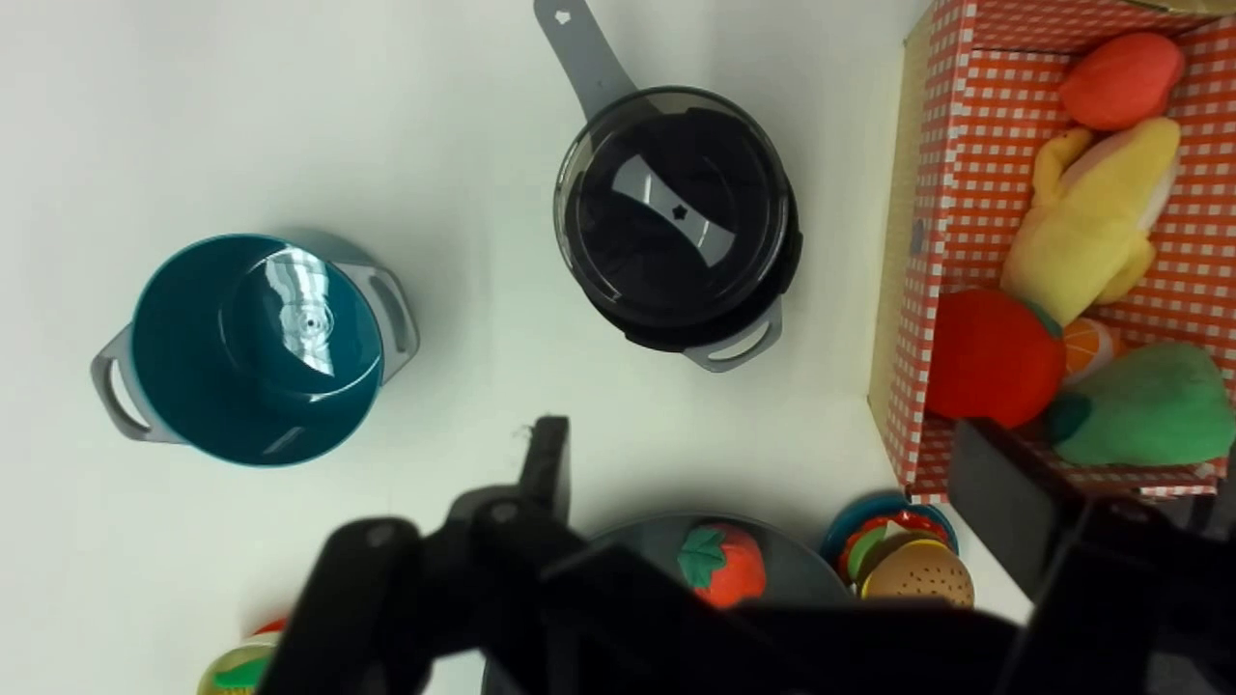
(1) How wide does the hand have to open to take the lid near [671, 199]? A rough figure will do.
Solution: 11 cm
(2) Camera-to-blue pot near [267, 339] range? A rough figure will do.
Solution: 41 cm
